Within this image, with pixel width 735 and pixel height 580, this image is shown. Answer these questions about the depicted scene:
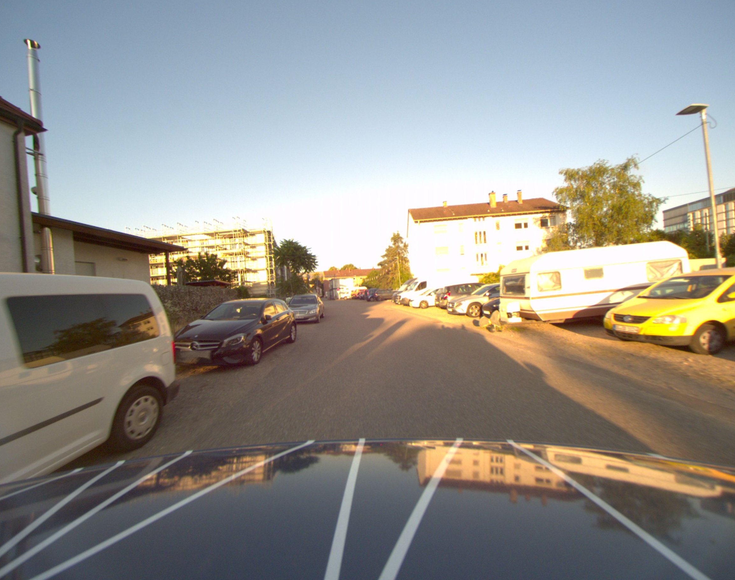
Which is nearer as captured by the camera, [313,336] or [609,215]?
[313,336]

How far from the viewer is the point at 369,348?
828cm

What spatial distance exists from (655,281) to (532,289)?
141 inches

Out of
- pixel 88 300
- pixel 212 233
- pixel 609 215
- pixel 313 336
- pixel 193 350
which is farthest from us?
pixel 212 233

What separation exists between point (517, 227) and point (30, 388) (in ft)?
145

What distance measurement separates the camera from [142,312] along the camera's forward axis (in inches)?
128

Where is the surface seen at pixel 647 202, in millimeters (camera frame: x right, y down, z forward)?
(23110, -7167, 24355)

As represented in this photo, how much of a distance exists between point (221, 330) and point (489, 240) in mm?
35489

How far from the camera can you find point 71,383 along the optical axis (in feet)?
7.58

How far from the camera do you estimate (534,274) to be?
8525 mm

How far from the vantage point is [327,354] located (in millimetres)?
7763

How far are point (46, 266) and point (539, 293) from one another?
1393 centimetres

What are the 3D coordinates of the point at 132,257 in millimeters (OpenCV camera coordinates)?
(-9414, -1300, 11404)

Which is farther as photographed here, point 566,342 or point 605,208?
point 605,208

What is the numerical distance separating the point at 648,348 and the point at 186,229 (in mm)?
55711

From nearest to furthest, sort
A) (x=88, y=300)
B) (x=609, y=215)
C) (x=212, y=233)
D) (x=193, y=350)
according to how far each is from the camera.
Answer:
(x=88, y=300)
(x=193, y=350)
(x=609, y=215)
(x=212, y=233)

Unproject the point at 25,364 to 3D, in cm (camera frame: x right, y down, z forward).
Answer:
(-255, 55, 210)

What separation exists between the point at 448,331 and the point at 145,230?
52.1 m

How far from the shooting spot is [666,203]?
2325 cm

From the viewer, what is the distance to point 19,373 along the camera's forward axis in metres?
2.02

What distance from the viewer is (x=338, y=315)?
65.0ft

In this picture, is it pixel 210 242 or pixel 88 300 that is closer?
pixel 88 300

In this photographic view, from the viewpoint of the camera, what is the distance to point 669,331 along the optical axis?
5.50 m
